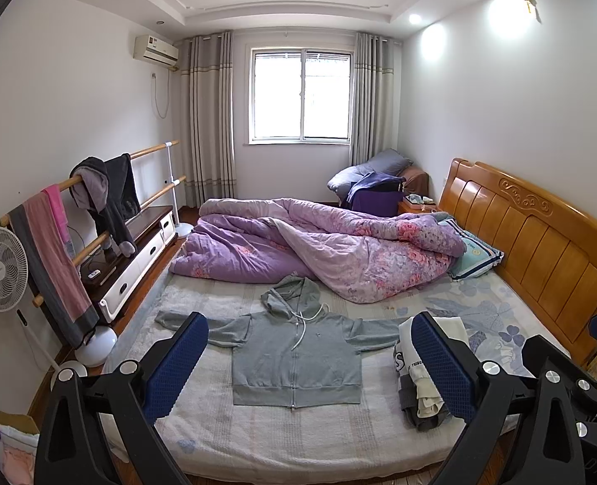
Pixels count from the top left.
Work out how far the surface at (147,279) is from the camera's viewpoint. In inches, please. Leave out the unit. 81.0
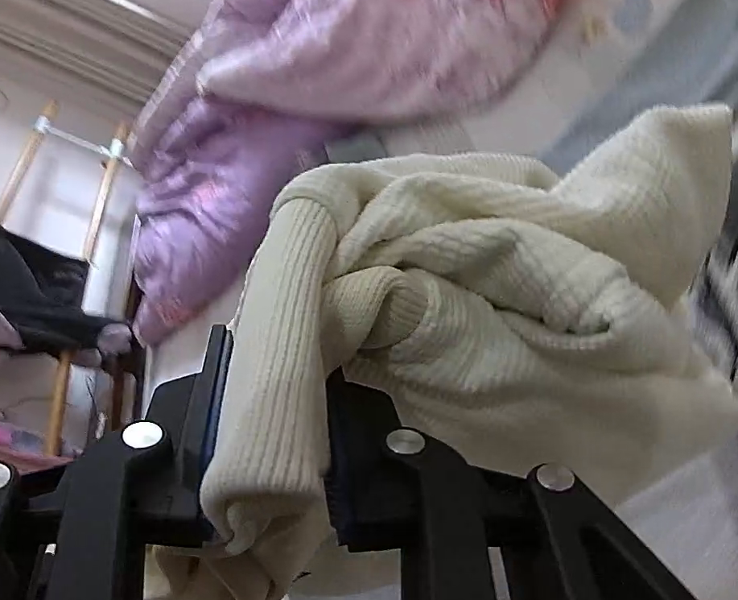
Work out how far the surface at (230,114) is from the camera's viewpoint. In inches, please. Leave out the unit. 39.4
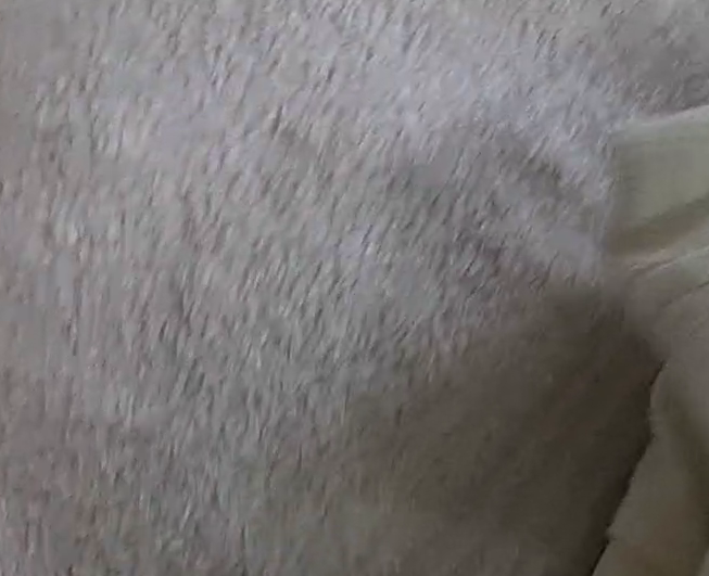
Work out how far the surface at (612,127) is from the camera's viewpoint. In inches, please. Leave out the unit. 6.1
